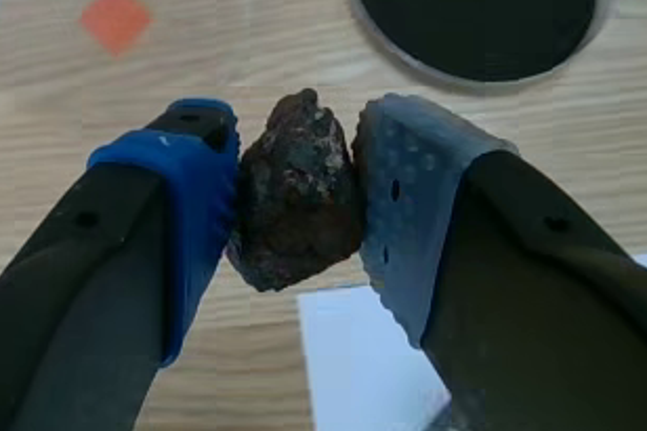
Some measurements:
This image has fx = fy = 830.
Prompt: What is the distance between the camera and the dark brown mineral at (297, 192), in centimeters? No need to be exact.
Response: 13 cm

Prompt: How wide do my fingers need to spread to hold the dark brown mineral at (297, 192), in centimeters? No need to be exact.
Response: 2 cm

